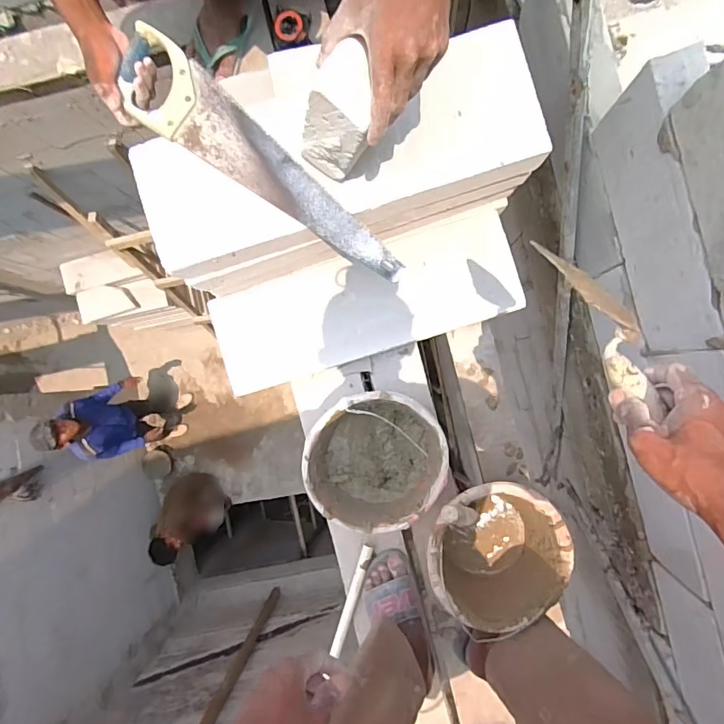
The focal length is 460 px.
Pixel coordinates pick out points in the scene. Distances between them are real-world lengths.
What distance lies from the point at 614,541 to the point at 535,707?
2.119 ft

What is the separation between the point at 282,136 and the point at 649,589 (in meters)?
1.195

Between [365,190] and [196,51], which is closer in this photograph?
[365,190]

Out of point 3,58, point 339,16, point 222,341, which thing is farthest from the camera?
point 3,58

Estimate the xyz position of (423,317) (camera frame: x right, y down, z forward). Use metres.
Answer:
(0.123, -0.088, 0.917)

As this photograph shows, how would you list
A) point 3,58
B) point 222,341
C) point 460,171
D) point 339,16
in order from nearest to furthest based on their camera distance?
point 339,16
point 460,171
point 222,341
point 3,58

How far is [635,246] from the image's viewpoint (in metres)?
0.767

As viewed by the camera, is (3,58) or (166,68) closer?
(166,68)

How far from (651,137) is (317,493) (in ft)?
2.500

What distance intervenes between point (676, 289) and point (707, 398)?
36.5 centimetres

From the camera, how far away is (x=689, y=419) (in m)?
0.393

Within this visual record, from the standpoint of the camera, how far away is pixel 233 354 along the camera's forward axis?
0.956 meters

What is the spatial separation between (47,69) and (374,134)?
3.642 feet

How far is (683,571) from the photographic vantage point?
2.907ft

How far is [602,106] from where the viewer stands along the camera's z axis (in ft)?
2.714

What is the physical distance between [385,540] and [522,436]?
1059mm

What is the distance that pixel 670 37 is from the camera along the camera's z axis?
3.358ft

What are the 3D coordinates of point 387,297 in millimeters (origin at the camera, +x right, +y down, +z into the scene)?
(50, -126, 908)

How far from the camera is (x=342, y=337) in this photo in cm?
91.8

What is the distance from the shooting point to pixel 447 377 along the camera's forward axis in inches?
38.97

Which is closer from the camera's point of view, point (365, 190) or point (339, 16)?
point (339, 16)

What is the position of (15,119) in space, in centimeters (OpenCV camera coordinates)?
(-131.8, -92.1, 175.7)

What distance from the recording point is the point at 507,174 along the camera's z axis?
2.443 feet
